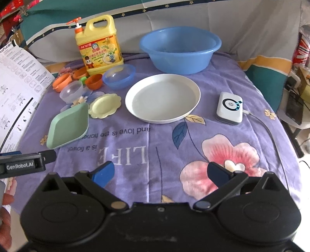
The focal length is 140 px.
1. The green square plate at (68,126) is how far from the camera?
Approximately 34.1 centimetres.
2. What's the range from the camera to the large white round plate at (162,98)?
Approximately 36.3 centimetres.
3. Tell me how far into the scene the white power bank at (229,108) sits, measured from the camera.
Approximately 29.8 centimetres.
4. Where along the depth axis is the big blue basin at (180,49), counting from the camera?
Approximately 52.3 centimetres.
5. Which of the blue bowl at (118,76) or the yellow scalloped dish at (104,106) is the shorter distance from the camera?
The yellow scalloped dish.
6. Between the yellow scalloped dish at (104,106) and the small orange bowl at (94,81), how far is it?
Approximately 13.8 centimetres.
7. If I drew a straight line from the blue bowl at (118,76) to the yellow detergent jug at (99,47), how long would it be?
Approximately 13.0 centimetres.
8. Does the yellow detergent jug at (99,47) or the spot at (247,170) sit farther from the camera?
The yellow detergent jug at (99,47).
